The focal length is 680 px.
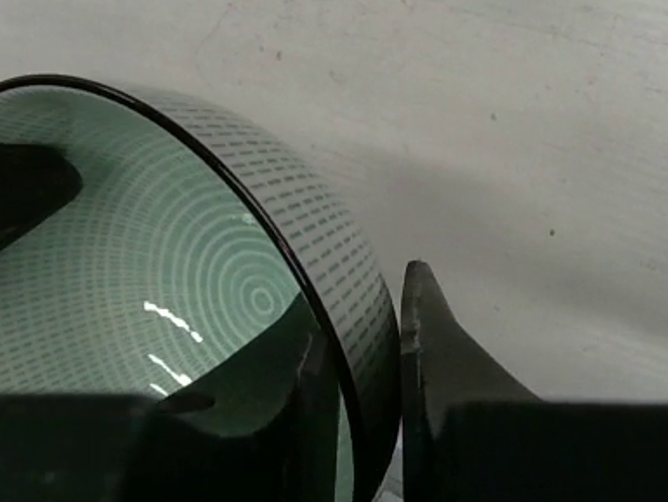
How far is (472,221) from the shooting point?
0.777 feet

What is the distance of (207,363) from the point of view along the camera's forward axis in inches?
7.06

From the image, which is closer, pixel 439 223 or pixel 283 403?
pixel 283 403

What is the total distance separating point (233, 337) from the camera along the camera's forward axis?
0.18 m

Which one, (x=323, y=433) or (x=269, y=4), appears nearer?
(x=323, y=433)

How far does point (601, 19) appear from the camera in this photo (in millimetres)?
199

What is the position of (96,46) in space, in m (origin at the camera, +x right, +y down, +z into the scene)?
(-0.116, -0.101, 0.339)

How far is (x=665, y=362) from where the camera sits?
0.676ft

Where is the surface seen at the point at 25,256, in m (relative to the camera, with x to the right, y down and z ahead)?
(-0.071, 0.001, 0.166)

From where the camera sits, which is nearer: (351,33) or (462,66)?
(462,66)

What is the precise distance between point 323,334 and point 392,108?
0.531 feet

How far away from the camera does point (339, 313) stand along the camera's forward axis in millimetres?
102

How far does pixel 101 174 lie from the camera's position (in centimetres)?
16.0

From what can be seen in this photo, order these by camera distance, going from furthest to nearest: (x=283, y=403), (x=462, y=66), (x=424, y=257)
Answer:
1. (x=424, y=257)
2. (x=462, y=66)
3. (x=283, y=403)

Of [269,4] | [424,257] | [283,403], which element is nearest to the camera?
[283,403]

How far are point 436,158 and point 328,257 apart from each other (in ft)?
0.47

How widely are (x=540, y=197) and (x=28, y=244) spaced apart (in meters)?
0.15

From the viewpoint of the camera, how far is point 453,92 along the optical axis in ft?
0.76

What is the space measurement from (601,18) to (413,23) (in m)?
0.07

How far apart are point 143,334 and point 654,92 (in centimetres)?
16.1

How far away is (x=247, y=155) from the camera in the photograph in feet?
0.36

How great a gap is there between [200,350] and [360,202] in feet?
0.34

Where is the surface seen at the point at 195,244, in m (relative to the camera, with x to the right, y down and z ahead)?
(-0.033, -0.002, 0.171)
